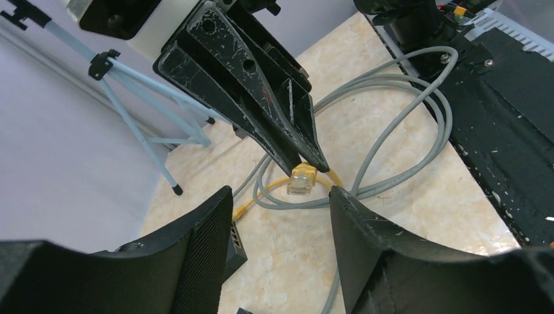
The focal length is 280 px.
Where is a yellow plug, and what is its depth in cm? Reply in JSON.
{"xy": [300, 183], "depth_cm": 15.5}
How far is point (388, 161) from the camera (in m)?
0.35
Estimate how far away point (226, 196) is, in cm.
12.8
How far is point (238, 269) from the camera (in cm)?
41.7
